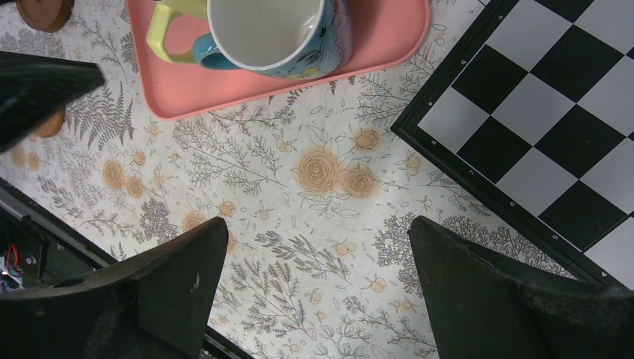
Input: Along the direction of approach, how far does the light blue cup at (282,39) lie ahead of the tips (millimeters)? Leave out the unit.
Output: 185
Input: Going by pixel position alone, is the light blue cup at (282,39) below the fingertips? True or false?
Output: false
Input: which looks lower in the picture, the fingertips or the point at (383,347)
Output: the point at (383,347)
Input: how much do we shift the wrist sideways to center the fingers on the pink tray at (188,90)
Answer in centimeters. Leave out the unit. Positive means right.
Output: -14.3
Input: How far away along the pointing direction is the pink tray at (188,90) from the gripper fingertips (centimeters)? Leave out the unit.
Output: 22.1
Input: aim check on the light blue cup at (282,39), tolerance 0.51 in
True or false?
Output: false
